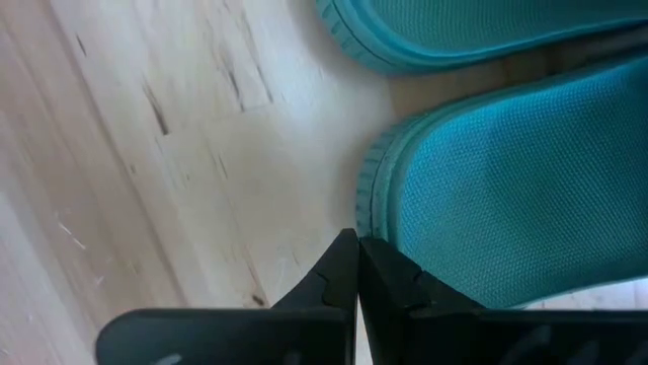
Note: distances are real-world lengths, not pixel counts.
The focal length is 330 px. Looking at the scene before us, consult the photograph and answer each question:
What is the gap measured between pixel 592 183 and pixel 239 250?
134 millimetres

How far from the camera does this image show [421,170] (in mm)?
109

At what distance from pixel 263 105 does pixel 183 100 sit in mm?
27

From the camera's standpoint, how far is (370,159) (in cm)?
12.5

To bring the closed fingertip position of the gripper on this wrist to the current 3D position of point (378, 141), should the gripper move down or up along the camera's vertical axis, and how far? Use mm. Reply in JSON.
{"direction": "up", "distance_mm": 35}

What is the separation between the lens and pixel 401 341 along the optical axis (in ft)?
0.20

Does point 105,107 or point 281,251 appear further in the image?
point 281,251

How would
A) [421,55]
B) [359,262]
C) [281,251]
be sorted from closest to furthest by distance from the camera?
[359,262] → [421,55] → [281,251]

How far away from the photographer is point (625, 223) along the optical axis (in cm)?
12.4

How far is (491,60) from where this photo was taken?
0.12m

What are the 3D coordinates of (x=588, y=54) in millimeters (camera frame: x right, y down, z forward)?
(112, -55, 137)

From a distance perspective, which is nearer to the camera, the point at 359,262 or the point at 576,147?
the point at 359,262

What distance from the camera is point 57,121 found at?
10.2 centimetres

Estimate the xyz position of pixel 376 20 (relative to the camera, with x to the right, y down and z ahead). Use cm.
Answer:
(1.6, -5.0, 10.0)

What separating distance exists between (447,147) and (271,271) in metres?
0.08

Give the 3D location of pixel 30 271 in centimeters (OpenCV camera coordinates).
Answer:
(-9.4, 2.8, 10.5)

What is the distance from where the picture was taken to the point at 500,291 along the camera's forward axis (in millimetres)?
118

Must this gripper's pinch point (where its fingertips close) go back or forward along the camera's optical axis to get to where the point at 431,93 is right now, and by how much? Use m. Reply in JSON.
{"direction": "forward", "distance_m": 0.023}

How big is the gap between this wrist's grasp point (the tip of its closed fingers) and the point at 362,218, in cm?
0.8

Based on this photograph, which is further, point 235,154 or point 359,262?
point 235,154

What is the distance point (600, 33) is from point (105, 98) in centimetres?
18.3

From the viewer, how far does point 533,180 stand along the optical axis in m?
0.12

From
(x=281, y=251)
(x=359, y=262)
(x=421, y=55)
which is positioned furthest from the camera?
(x=281, y=251)

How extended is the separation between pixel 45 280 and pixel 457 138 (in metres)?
0.14

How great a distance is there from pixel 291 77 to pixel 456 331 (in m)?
0.10

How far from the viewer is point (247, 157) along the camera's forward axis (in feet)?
0.39

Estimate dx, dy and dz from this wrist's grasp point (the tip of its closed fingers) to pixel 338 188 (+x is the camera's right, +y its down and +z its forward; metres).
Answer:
(-0.005, -0.017, 0.020)
